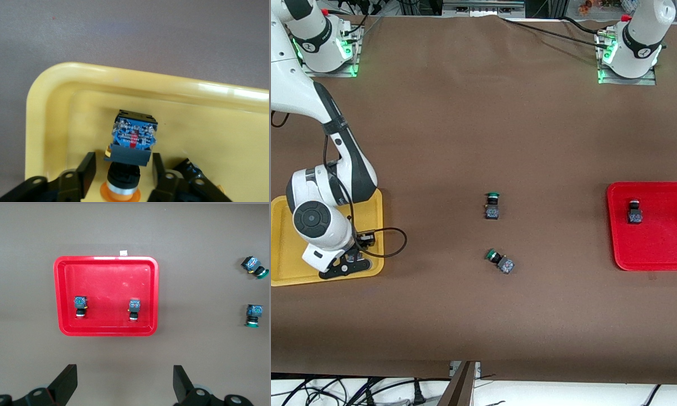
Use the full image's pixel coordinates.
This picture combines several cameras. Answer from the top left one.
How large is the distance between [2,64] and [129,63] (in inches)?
4.50

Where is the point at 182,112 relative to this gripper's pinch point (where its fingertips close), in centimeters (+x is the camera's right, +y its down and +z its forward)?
(5.8, -4.9, 0.0)

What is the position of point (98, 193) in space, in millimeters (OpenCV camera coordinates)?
(-40, 100, 175)

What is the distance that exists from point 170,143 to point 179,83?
0.221 ft

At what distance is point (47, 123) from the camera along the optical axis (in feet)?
0.434

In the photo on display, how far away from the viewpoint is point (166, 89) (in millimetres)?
135

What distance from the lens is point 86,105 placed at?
156 millimetres

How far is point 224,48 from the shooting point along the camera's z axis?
0.509 feet

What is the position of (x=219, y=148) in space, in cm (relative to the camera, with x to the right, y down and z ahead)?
(9.1, 5.1, 17.5)

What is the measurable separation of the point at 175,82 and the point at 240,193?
0.161m

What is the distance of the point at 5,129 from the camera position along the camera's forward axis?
0.156 metres

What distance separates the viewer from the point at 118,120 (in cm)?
13.5

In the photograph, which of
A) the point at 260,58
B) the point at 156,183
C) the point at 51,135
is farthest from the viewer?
the point at 260,58

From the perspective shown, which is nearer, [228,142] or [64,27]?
[64,27]

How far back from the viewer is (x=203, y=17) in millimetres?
149

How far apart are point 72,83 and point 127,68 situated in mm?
52

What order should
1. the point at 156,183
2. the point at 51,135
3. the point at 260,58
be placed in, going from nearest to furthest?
the point at 156,183, the point at 51,135, the point at 260,58

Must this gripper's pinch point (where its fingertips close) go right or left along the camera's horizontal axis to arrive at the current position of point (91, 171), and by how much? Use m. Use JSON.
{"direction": "left", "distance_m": 0.028}

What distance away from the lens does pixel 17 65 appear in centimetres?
14.6

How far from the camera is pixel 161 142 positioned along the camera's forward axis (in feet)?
0.554

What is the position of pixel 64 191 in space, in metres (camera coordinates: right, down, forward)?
(-0.042, 0.053, 0.095)

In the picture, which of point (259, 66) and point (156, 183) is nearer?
point (156, 183)

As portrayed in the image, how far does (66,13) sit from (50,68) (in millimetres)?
54

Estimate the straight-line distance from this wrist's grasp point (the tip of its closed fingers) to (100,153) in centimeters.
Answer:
2.6

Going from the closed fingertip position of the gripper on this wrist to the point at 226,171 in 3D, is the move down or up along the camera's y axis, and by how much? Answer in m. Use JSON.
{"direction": "down", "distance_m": 0.019}

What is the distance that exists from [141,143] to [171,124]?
47mm

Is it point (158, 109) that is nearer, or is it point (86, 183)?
point (86, 183)
